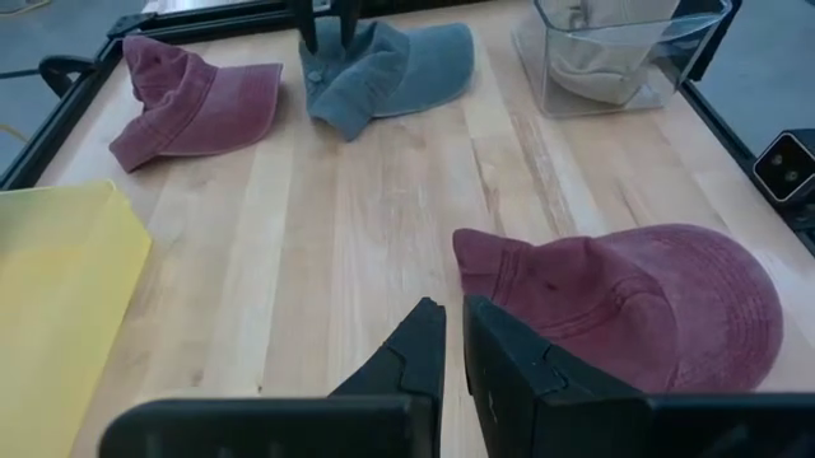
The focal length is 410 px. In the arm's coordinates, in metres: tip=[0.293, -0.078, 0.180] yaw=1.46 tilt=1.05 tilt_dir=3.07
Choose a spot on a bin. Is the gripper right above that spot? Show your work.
Bin: at (609, 51)
Going straight down, the gripper lands: below the picture
Gap right in the picture ≈ 0.159 m
Gap up in the picture ≈ 0.299 m
Picture right, in the arm's axes = (cos(yaw), sin(yaw)) = (cos(1.46), sin(1.46)) = (0.111, 0.994)
Picture up, in the arm's axes = (-sin(yaw), cos(yaw)) = (-0.994, 0.111)
Move = gap right × picture right + gap up × picture up = 0.159 × (0.111, 0.994) + 0.299 × (-0.994, 0.111) = (-0.280, 0.191) m
New position = tip + move = (0.293, -0.078) + (-0.280, 0.191) = (0.013, 0.113) m
Length of the move = √((-0.280)² + 0.191²) = 0.339 m
Lined up (within 0.02 m)? 0.339 ≥ 0.02, so no
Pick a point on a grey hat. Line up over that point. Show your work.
Grey hat: at (400, 74)
Going straight down, the gripper lands: below the picture
Gap right in the picture ≈ -0.031 m
Gap up in the picture ≈ 0.358 m
Picture right, in the arm's axes = (cos(yaw), sin(yaw)) = (cos(1.46), sin(1.46)) = (0.111, 0.994)
Picture up, in the arm's axes = (-sin(yaw), cos(yaw)) = (-0.994, 0.111)
Move = gap right × picture right + gap up × picture up = -0.031 × (0.111, 0.994) + 0.358 × (-0.994, 0.111) = (-0.359, 0.009) m
New position = tip + move = (0.293, -0.078) + (-0.359, 0.009) = (-0.066, -0.069) m
Length of the move = √((-0.359)² + 0.009²) = 0.359 m
Lined up to begin with (within 0.02 m)? 0.359 ≥ 0.02, so no
